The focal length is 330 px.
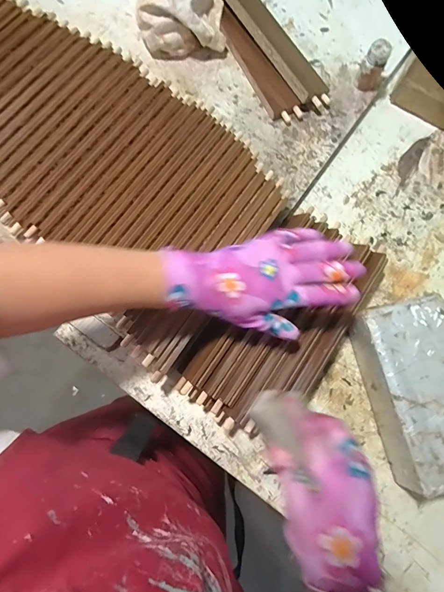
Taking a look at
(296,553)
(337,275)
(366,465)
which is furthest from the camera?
(337,275)

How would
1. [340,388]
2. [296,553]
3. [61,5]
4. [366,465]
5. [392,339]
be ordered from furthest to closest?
1. [61,5]
2. [340,388]
3. [392,339]
4. [366,465]
5. [296,553]

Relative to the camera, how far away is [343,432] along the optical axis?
0.283 meters

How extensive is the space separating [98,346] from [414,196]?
498 millimetres

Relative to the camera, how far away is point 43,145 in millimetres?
425

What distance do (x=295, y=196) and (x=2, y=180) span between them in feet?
1.271

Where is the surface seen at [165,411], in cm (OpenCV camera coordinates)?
(-7.1, 14.3, 40.7)

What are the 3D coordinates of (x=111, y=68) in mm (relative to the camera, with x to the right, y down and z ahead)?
(-155, -318, 457)

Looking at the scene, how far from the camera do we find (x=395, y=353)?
367mm

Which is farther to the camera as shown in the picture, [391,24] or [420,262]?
[391,24]

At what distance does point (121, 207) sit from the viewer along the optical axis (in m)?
0.406

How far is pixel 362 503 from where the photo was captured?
24.7 centimetres

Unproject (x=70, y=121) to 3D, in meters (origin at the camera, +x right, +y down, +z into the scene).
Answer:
(-0.200, -0.231, 0.432)

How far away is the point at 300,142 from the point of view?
19.09 inches

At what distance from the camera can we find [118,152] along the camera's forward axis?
42.5cm

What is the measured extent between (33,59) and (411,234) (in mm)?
593

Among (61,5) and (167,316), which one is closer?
(167,316)

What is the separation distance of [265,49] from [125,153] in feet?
0.912

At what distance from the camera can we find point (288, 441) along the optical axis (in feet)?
0.941

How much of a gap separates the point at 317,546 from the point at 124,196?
40.0 centimetres

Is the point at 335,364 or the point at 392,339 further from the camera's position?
the point at 335,364

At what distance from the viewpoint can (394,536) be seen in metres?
0.380

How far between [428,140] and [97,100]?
49.7 centimetres
